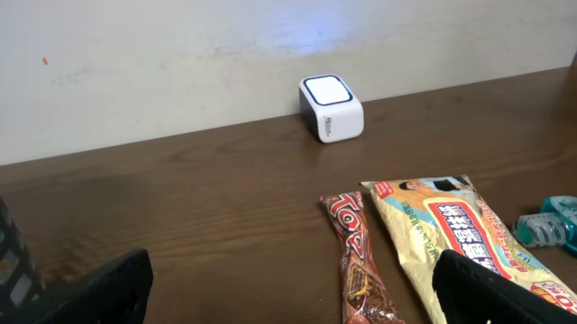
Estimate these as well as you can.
How far does the hand need to go straight ahead to be even with the bottle at (545, 229)?
A) 15.8 cm
B) 31.9 cm
C) 64.4 cm
A

How far ahead, along the approach direction, is the red snack packet at (370, 307) from the gripper fingers?
A) 8.8 cm
B) 17.7 cm
A

In the image from the wrist camera, what shift lines the gripper up on the red snack packet at (370, 307)?
A) 6.4 cm right, 13.6 cm up
B) 6.4 cm left, 13.6 cm down
C) 6.4 cm left, 13.6 cm up
D) 6.4 cm right, 13.6 cm down
D

Lateral offset direction of the bottle at (545, 229) relative to the TCP: left or right?
A) right
B) left
A

